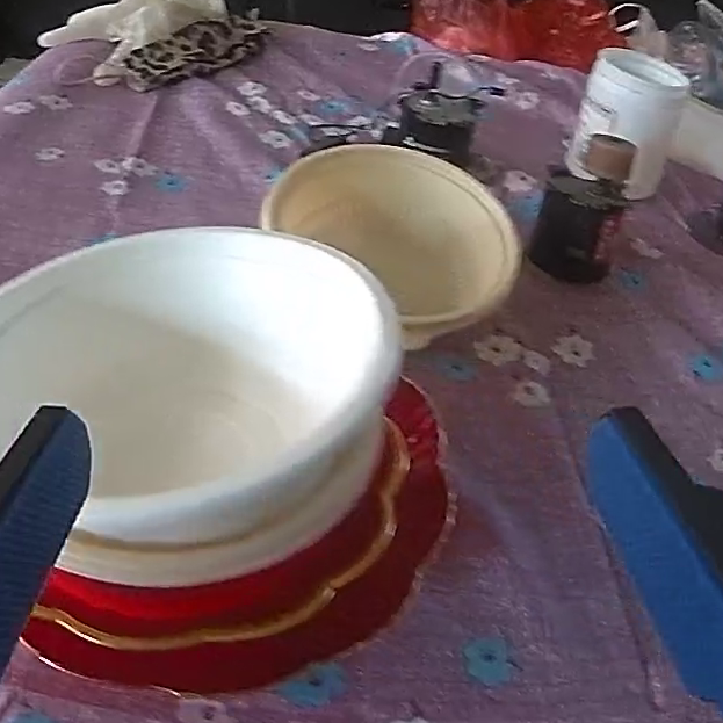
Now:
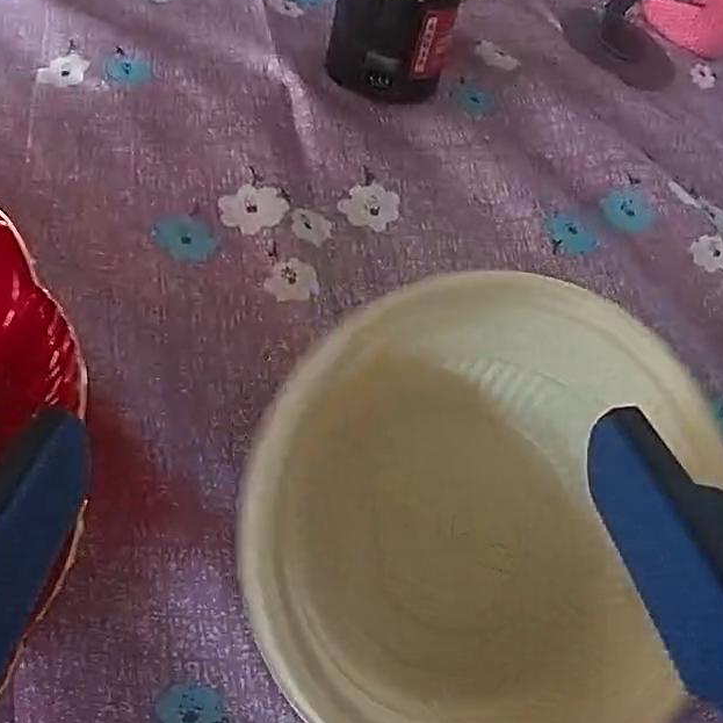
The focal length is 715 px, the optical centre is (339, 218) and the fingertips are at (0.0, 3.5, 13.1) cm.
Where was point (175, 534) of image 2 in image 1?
[473, 541]
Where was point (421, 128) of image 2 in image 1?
[599, 300]
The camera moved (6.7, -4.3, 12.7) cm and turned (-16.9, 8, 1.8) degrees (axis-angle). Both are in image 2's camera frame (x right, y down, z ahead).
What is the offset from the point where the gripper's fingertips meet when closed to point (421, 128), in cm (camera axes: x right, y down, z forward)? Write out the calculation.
Same point in image 1: (599, 300)
Lens distortion: too large to triangulate
Depth: about 33.2 cm
Right of the camera: about 3.9 cm
Down from the camera: about -4.3 cm
From the fingertips = (right, down, depth) - fingertips = (3.9, -4.3, 33.2) - (0.0, 3.5, 13.1) = (3.9, -7.8, 20.1) cm
Between the fingers? no
